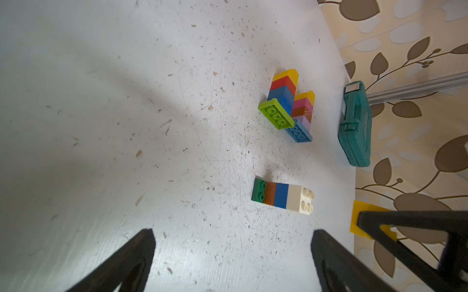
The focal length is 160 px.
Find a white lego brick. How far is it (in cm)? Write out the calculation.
Pixel: (299, 195)
Edge pixels: (287, 197), (311, 201)
Span in pixels = sqrt((311 - 287)^2 + (201 - 197)^2) = 24 px
Physical span ≈ 3.4 cm
Distance = focal length * physical span / span in pixels = 160 * 3.4 / 24 = 22.7 cm
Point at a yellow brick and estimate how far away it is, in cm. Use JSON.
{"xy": [291, 73], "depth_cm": 28.2}
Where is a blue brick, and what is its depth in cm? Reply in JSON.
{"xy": [281, 187], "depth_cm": 22.8}
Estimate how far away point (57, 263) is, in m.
0.110
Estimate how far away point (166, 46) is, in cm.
16.8
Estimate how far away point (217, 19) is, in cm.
21.7
